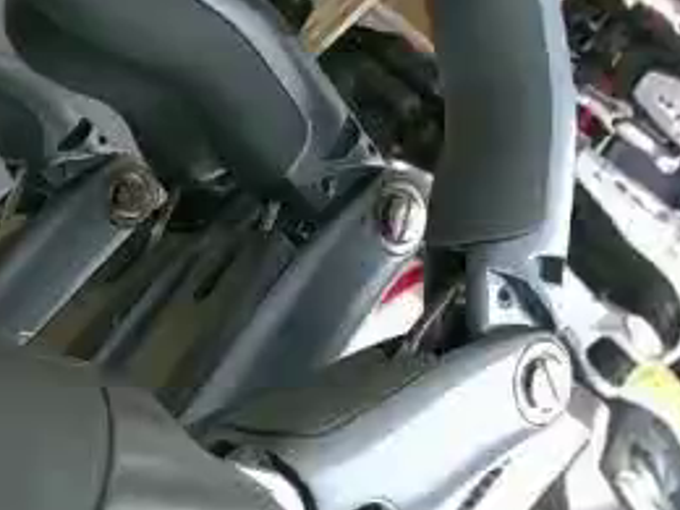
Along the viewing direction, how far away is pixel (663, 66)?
419cm
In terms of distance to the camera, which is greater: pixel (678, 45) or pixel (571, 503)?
pixel (571, 503)
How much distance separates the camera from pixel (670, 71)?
418cm
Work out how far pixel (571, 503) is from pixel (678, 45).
410cm
